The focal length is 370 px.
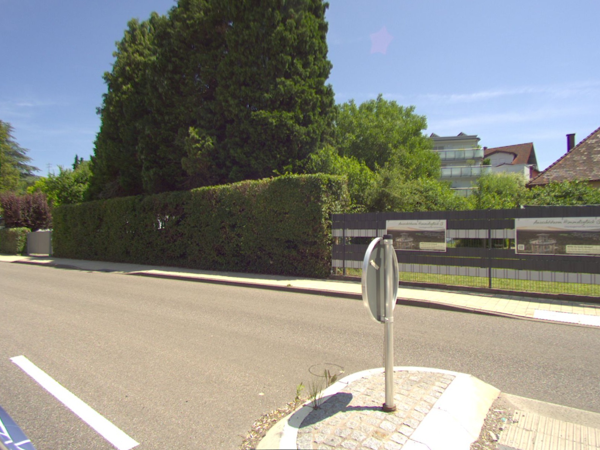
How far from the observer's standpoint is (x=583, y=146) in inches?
1046

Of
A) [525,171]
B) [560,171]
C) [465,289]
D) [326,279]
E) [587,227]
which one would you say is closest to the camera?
[587,227]

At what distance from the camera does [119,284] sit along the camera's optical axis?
10580 millimetres

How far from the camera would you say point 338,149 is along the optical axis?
1392cm

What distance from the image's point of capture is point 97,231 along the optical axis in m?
17.1

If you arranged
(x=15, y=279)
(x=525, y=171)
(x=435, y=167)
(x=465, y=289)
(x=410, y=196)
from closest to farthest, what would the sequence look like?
(x=465, y=289)
(x=410, y=196)
(x=15, y=279)
(x=435, y=167)
(x=525, y=171)

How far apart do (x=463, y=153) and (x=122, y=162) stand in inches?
1857

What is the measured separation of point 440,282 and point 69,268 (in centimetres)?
1420

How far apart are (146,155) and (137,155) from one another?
920 mm

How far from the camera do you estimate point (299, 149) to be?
525 inches

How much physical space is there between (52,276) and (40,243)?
13.0m

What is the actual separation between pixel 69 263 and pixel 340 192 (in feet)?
43.8

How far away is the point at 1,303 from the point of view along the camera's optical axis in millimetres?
7758

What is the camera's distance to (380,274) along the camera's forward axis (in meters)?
9.93

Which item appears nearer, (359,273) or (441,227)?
(441,227)

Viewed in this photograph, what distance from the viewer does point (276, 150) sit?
1312 cm

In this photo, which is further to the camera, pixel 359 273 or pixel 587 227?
pixel 359 273

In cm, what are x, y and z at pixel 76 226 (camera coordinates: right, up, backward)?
(-1119, -8, -1838)

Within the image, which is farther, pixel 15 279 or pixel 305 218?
pixel 15 279

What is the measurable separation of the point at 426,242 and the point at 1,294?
10.2m

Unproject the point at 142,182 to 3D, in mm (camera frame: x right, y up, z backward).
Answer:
(-7032, 1863, -16451)

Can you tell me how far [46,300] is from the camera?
7994 millimetres

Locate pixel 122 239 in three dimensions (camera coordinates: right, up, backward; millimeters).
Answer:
(-7729, -589, -16018)
